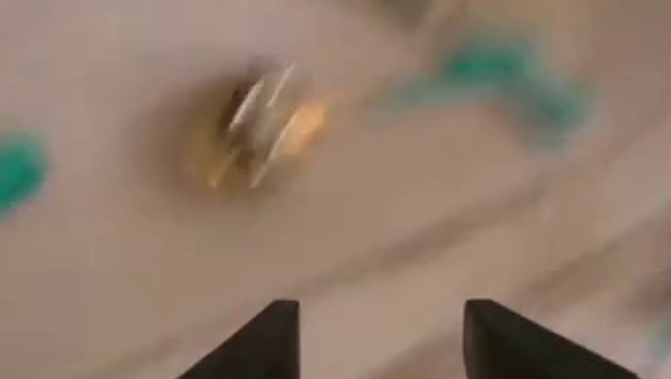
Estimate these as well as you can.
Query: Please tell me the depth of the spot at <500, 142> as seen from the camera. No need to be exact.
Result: roughly 0.32 m
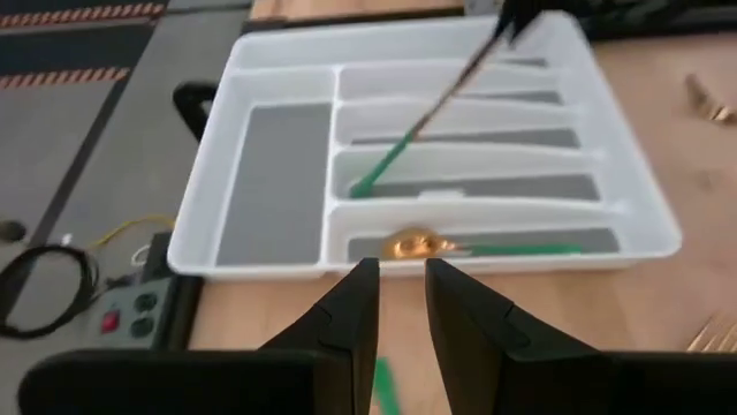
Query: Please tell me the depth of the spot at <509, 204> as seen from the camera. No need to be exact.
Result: roughly 0.32 m
